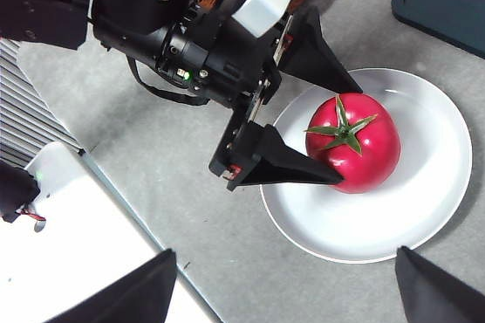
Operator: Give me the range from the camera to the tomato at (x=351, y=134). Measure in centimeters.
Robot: 29.0
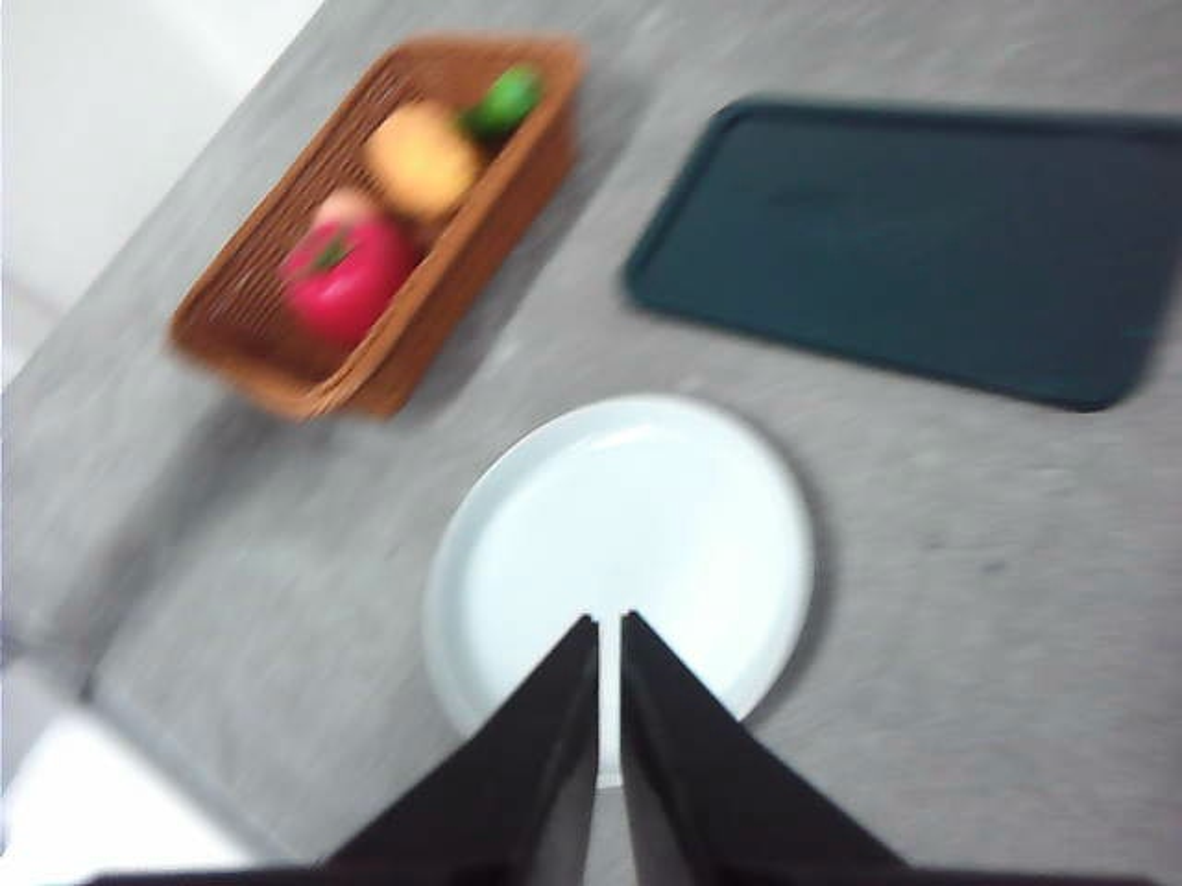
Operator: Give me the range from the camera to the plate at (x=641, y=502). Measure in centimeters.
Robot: 40.7
